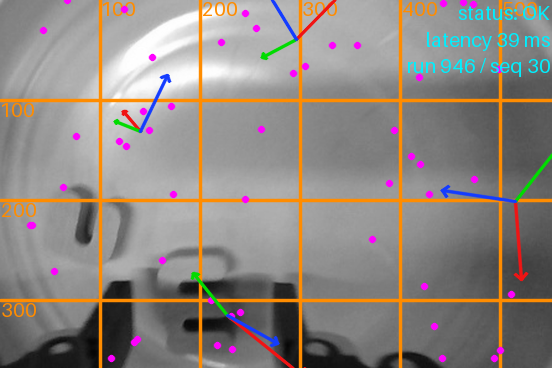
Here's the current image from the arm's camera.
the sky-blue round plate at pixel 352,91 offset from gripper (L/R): right: 49 mm
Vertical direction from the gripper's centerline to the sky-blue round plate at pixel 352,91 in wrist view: up
